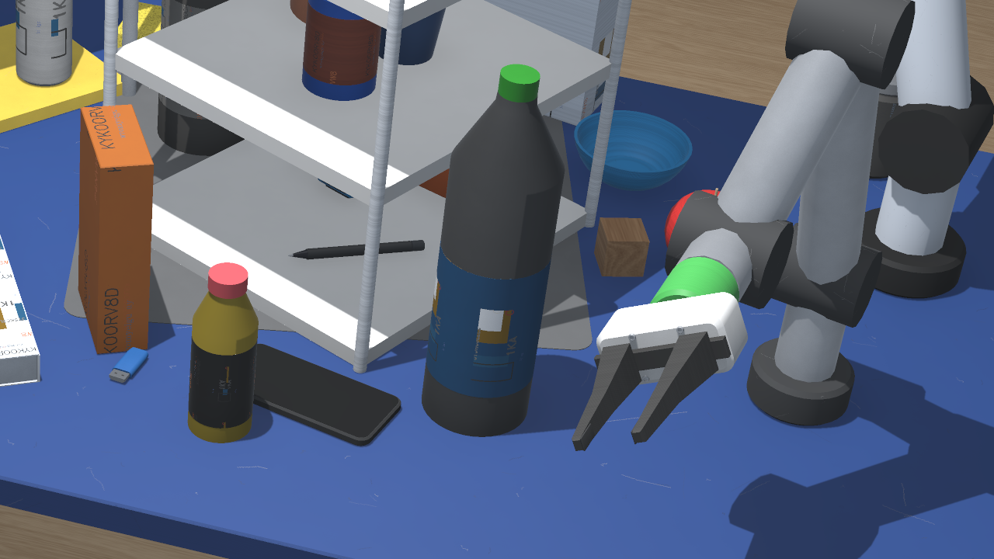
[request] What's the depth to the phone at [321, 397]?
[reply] 5.9 feet
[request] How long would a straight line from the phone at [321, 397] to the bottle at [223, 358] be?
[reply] 0.4 feet
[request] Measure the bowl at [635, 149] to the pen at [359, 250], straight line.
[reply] 1.2 feet
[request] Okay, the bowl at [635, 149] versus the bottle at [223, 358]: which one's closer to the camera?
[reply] The bottle
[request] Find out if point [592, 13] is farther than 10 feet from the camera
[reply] Nope
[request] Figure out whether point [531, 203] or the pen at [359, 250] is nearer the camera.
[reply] Point [531, 203]
